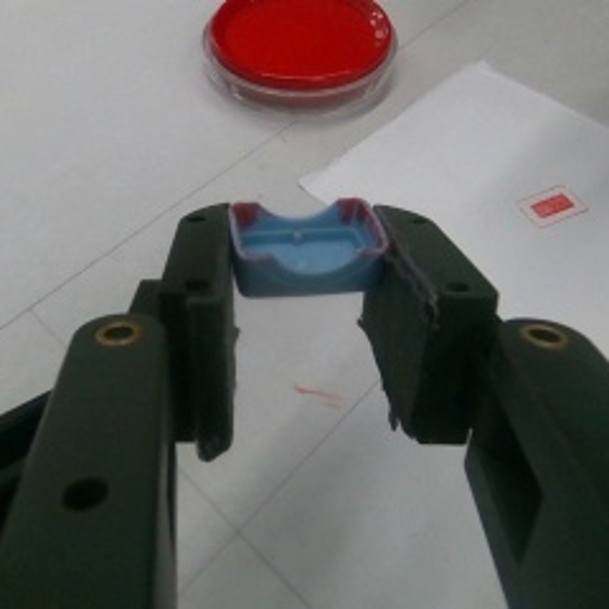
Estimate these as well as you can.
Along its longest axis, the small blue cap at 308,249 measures 2 centimeters.
